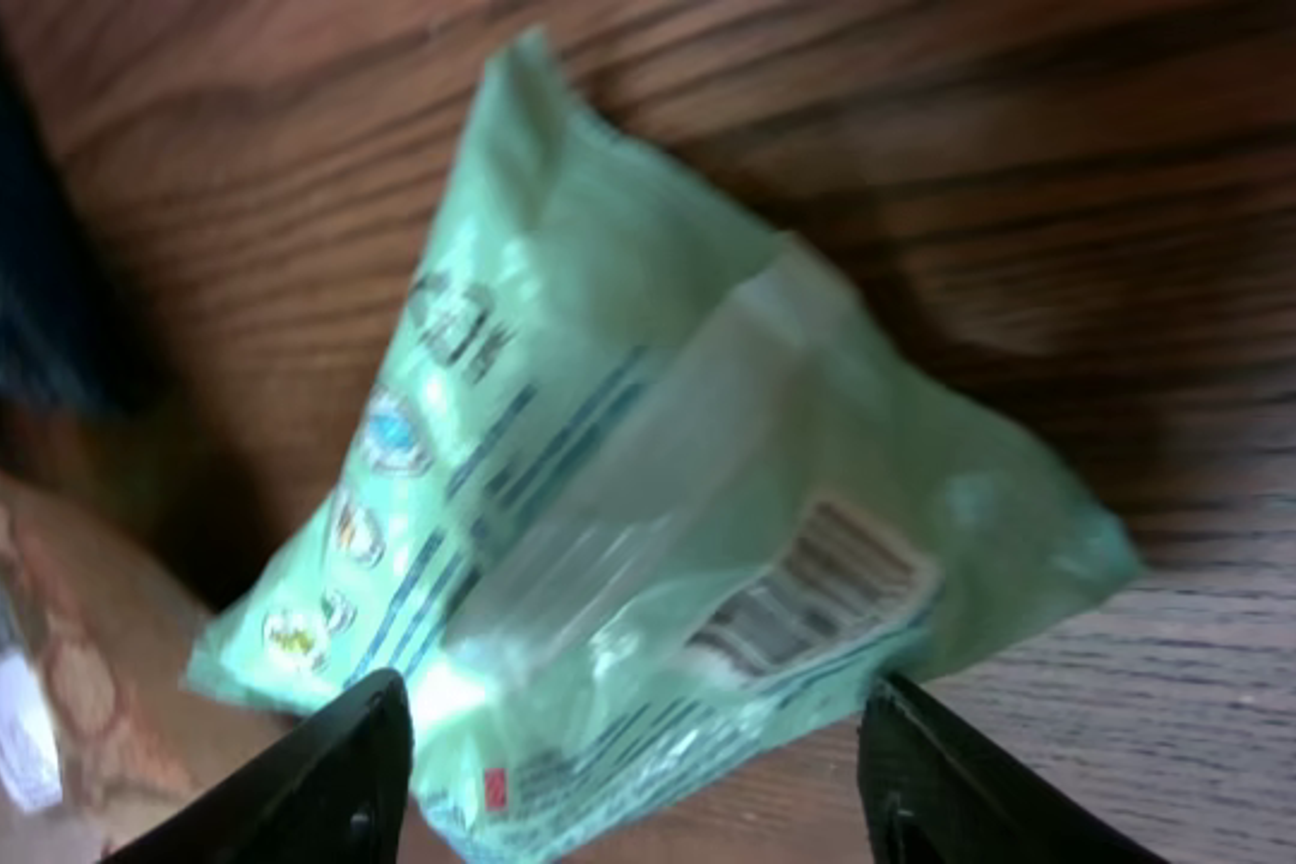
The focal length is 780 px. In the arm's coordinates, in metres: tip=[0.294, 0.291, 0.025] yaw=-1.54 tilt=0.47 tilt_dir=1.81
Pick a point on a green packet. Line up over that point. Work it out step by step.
Green packet: pixel (673, 517)
Going straight down, the gripper lands at: (629, 714)
Error right in the picture ≈ 0.003 m
Error up in the picture ≈ 0.029 m
Picture right, in the arm's axes = (cos(yaw), sin(yaw)) = (cos(-1.54), sin(-1.54)) = (0.031, -1.000)
Picture up, in the arm's axes = (-sin(yaw), cos(yaw)) = (1.000, 0.031)
Move = error right · picture right + error up · picture up = 0.003 · (0.031, -1.000) + 0.029 · (1.000, 0.031) = (0.029, -0.002) m
Target = tip + move = (0.294, 0.291) + (0.029, -0.002) = (0.323, 0.289) m
Distance to move = √(0.029² + (-0.002)²) = 0.029 m
Lined up before the move (within 0.02 m)? 0.029 ≥ 0.02, so no
